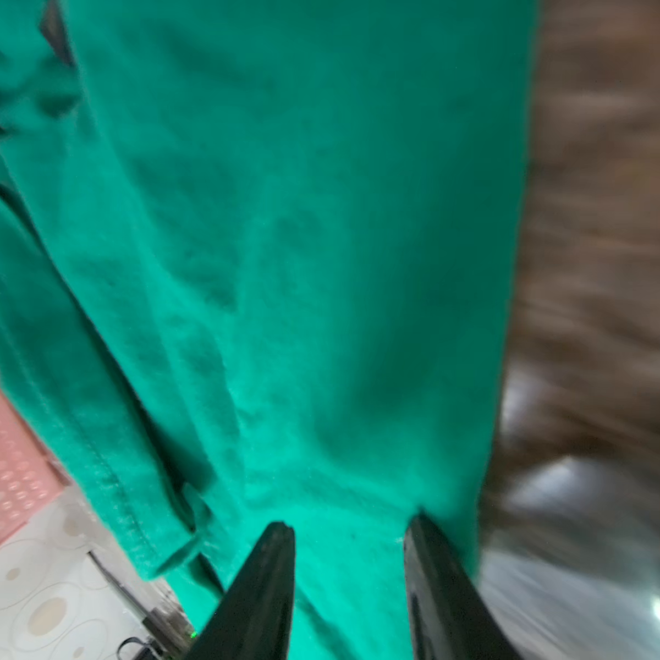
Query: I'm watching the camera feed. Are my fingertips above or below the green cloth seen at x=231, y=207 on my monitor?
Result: below
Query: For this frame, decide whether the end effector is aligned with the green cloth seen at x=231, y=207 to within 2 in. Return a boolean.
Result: false
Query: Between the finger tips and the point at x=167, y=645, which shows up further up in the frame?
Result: the finger tips
